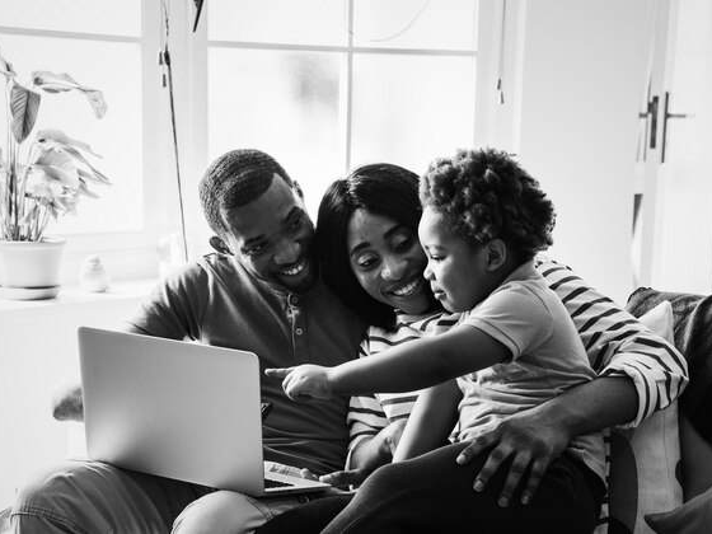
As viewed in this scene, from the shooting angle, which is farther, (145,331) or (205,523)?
(145,331)

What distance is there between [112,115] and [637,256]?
1.77m

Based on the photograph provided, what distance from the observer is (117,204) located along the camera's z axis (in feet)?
9.33

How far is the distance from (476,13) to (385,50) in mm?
347

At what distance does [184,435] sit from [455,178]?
59 centimetres

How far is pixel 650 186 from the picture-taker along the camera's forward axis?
317 centimetres

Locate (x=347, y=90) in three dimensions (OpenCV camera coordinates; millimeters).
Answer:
(-26, -562, 3061)

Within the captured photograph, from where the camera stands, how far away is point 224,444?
1481mm

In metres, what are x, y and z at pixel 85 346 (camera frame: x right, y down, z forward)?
(-0.44, 0.13, 1.58)

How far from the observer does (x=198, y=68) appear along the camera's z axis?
9.31 ft

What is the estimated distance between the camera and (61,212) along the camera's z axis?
2543 millimetres

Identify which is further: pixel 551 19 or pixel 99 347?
pixel 551 19

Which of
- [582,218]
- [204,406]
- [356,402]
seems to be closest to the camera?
[204,406]

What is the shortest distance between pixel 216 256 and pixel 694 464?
101 cm

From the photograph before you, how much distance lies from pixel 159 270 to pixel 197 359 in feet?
4.79

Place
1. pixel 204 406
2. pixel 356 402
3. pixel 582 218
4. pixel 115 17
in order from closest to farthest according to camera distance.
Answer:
pixel 204 406 → pixel 356 402 → pixel 115 17 → pixel 582 218

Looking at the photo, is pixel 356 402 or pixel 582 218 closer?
pixel 356 402

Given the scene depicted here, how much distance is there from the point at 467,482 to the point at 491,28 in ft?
7.20

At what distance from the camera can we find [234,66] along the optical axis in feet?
9.54

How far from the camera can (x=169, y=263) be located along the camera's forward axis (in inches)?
107

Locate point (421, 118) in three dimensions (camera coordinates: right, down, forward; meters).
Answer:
(0.22, -0.50, 3.24)

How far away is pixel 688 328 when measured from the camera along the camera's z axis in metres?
1.72

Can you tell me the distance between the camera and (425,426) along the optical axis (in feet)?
5.22
